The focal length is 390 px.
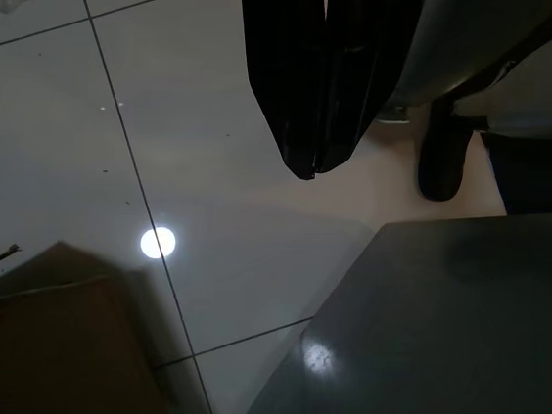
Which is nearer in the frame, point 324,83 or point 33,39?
point 324,83

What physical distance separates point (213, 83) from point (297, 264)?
32.2 cm

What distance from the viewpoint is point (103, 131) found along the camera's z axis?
612 mm

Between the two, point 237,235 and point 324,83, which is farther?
point 237,235

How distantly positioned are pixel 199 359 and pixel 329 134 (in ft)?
1.97

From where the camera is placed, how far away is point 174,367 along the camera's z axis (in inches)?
23.94

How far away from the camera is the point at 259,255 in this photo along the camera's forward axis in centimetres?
63.0

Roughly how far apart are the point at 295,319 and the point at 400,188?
0.28m

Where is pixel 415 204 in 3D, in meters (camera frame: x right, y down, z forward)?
(0.231, -0.005, 0.643)

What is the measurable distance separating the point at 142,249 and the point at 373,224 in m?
0.37

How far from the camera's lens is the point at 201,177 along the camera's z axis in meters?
0.63

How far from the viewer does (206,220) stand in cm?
62.4

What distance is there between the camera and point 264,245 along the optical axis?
0.63 metres

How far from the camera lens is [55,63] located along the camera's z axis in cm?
60.7

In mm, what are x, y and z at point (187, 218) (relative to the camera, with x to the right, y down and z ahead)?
(-141, 19, 621)

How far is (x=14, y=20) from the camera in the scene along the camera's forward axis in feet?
1.98

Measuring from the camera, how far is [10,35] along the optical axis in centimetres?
60.0

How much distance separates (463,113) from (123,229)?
0.54 metres

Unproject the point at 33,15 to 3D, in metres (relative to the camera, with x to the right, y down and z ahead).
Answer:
(-0.375, -0.297, 0.607)

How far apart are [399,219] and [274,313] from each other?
25.7 centimetres

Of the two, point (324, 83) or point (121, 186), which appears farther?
point (121, 186)
